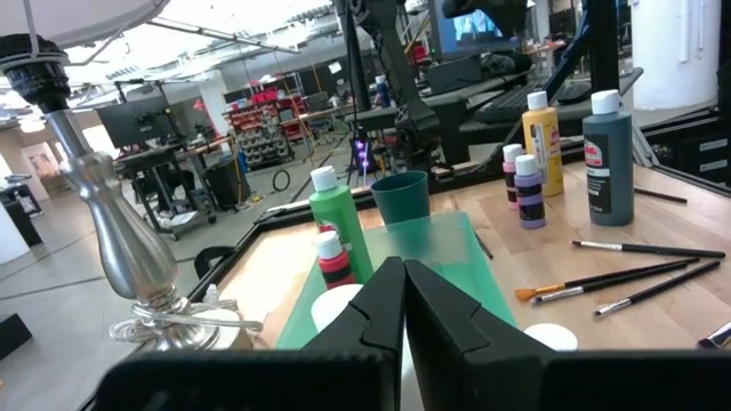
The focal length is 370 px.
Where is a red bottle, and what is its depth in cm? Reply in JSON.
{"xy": [334, 263], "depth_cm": 40.5}
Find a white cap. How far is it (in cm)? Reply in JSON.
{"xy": [605, 98], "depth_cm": 43.3}
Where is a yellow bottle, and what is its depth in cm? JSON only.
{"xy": [541, 115], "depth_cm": 54.2}
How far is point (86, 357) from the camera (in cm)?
189.1
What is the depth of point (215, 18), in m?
4.131
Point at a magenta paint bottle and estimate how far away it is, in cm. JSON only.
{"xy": [529, 180], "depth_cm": 48.6}
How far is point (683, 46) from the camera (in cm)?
263.6
